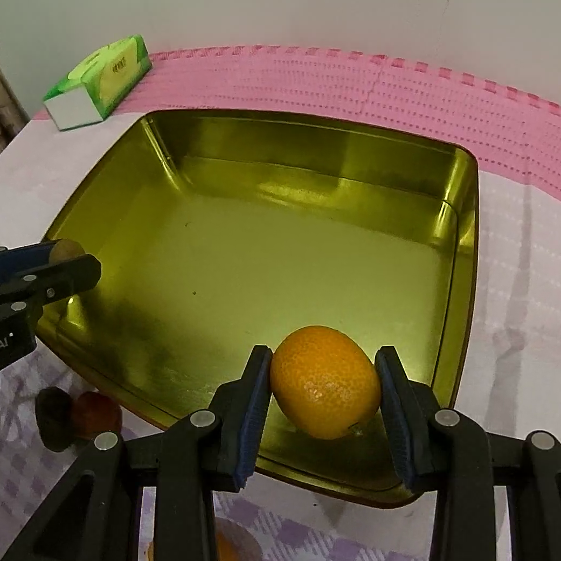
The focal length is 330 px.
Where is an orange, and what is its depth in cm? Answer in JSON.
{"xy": [326, 389], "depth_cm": 9.6}
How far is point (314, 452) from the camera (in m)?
0.139
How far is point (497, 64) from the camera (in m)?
0.266
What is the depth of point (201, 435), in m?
0.070
